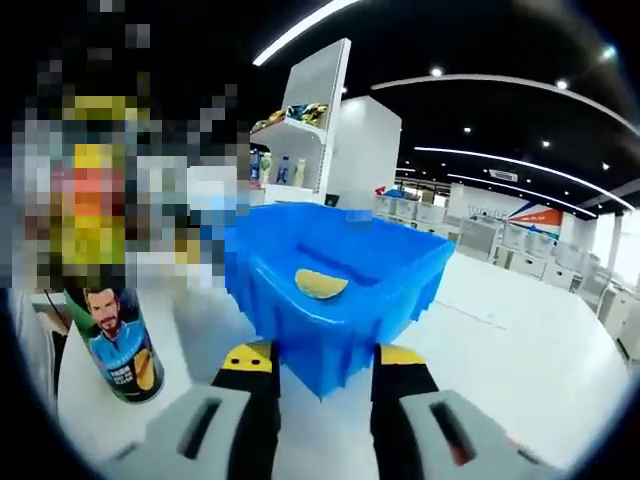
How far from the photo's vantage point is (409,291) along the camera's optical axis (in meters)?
0.103

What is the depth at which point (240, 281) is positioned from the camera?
13.6 centimetres

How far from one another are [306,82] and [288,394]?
5.902 ft

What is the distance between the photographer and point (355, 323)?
0.076 metres

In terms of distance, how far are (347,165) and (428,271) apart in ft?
9.604

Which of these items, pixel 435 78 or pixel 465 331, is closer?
pixel 465 331

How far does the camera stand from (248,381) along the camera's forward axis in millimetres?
61

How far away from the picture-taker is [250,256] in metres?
0.118

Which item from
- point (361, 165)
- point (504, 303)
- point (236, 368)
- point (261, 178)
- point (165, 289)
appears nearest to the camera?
point (236, 368)

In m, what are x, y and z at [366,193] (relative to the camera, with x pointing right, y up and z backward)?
(0.503, 0.694, -3.023)

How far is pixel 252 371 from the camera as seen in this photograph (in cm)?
6.8

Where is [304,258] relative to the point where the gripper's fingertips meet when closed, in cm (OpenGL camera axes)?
(-4.9, 3.1, -16.1)

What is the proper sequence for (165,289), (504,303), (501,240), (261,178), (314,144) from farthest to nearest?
(501,240) → (314,144) → (261,178) → (504,303) → (165,289)

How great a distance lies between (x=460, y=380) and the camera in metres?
0.163

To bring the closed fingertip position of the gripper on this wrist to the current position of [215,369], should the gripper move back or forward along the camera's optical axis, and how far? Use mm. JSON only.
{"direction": "forward", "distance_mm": 22}

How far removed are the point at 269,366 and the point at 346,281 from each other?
0.533 feet

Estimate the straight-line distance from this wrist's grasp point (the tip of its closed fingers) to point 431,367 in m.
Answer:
0.149

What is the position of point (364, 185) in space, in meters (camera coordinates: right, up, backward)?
(0.465, 0.797, -2.951)

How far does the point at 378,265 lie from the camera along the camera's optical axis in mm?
227

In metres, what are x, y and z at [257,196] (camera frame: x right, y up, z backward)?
(-0.402, 0.239, -1.074)

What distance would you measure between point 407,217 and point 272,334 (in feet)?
8.765

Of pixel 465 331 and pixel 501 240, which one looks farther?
pixel 501 240

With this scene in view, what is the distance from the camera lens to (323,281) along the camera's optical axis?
0.226 m

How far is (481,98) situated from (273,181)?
10.958 feet

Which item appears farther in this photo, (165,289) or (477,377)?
(165,289)

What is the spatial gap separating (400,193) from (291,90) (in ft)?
6.056

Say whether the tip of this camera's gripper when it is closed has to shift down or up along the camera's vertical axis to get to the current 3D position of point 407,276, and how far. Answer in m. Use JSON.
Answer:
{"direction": "up", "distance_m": 0.036}
